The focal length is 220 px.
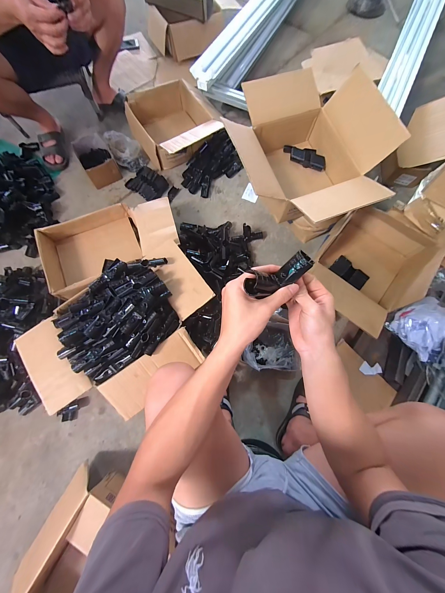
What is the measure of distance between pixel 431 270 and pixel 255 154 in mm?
611

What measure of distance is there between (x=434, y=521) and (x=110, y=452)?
0.786 meters

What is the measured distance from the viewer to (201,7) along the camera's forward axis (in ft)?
3.629

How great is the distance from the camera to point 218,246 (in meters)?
0.864

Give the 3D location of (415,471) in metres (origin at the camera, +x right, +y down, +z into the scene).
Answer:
(0.319, 0.289, 0.366)

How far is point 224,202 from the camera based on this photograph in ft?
3.288

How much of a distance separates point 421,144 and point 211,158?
91.7cm

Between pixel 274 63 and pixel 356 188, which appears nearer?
pixel 356 188

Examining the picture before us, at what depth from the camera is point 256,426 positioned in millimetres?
736

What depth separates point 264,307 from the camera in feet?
1.023

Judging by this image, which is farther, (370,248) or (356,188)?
(370,248)

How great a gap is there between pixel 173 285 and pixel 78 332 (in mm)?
294

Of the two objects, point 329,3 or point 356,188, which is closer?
point 356,188

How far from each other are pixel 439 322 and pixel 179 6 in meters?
1.877

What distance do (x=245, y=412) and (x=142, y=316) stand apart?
46.6cm

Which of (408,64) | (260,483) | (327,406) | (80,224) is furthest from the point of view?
(408,64)

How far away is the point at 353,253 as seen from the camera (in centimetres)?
85.8

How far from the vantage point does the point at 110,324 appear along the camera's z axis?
632mm

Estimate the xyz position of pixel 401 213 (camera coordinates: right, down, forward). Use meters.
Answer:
(0.628, -0.290, 0.778)

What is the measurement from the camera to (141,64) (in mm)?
1241

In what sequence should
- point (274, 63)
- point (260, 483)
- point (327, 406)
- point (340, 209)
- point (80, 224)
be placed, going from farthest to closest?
point (274, 63), point (80, 224), point (340, 209), point (260, 483), point (327, 406)

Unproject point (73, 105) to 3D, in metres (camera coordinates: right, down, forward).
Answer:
(-0.825, -1.056, 1.226)

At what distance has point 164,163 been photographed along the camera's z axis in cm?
102.3
